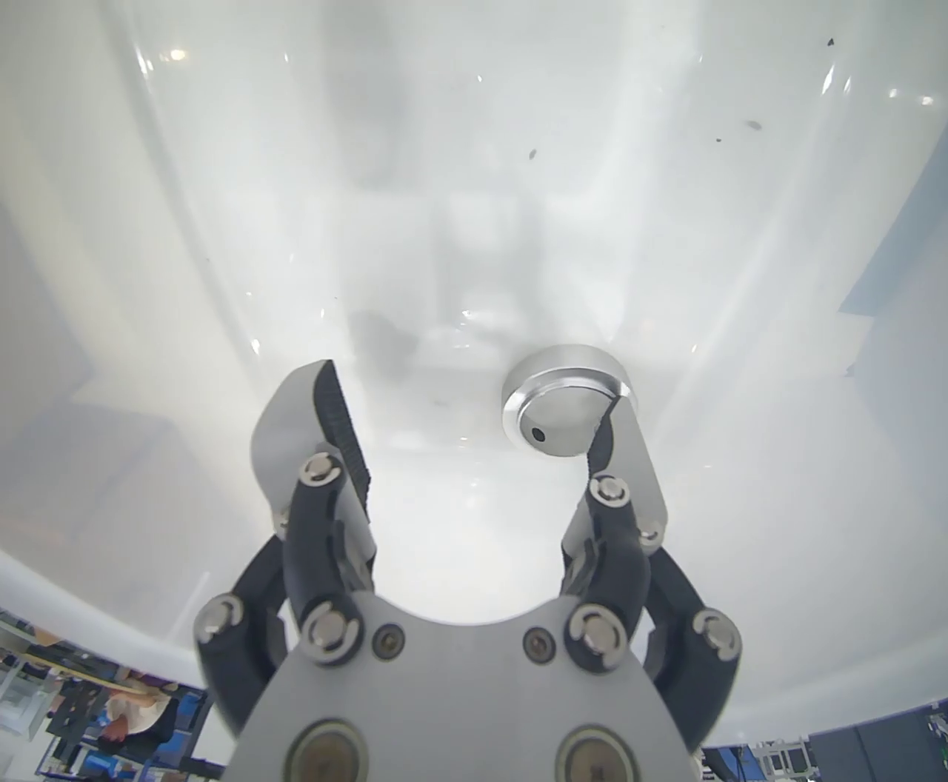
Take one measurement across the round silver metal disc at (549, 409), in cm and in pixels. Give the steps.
Physical size ≈ 4.8 cm
Opposite edges: (515, 443), (607, 354)
Apparent size = sqrt((607 - 515)^2 + (443 - 354)^2) = 128 px
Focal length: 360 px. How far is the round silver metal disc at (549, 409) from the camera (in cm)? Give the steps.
Distance from the camera = focal length * physical size / apparent size = 360 * 4.8 / 128 = 13.5 cm
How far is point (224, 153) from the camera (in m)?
0.096
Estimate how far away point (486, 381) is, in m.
0.140
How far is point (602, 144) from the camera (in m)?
0.086
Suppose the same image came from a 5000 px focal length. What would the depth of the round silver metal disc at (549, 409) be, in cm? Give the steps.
Distance from the camera = focal length * physical size / apparent size = 5000 * 4.8 / 128 = 187.5 cm
